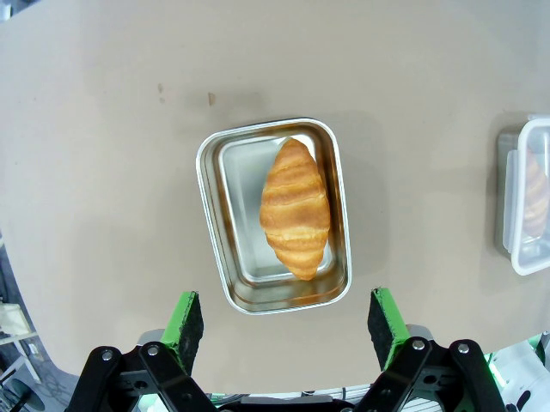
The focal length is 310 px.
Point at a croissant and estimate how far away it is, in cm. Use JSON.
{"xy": [295, 212], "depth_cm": 28.8}
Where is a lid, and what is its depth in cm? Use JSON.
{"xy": [529, 163], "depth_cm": 28.2}
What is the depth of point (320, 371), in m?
0.399
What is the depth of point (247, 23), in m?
0.283
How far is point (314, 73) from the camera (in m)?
0.297
